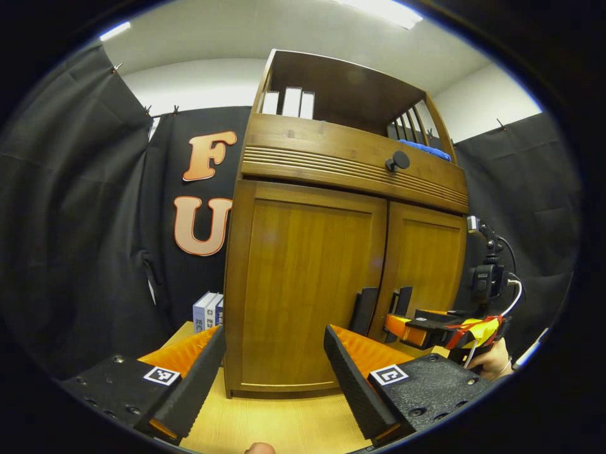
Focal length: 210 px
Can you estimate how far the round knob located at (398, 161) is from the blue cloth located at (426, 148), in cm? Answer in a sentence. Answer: Going straight from the blue cloth located at (426, 148) to the round knob located at (398, 161) covers 21.6cm.
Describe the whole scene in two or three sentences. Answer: A wooden cabinet with two doors, a drawer and an open top shelf stands on a light wood surface, with black curtains hanging around it. Large letters F and U are mounted on the curtain to the left, and some books or binders are on and beside the cabinet. Black and orange gripper jaws reach in from the bottom, and another gripper-like device is held by a hand at the right.
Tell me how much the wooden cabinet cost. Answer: Can't tell from the photo.
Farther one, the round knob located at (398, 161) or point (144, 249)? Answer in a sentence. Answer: Measured from the camera, the farther of the round knob located at (398, 161) and point (144, 249) is point (144, 249).
